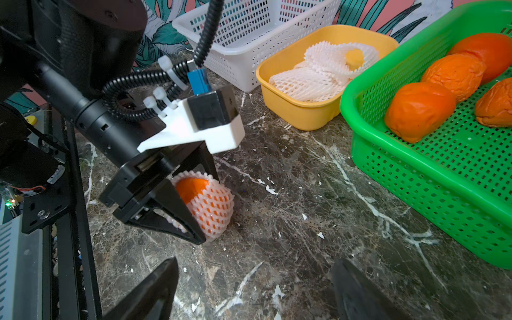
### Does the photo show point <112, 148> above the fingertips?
yes

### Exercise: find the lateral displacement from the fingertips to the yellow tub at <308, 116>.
0.084 m right

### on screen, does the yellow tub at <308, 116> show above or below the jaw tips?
above

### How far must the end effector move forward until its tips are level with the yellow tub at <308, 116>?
0.222 m

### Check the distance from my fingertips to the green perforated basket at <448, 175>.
0.174 m

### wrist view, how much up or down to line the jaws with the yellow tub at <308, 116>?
0.026 m up

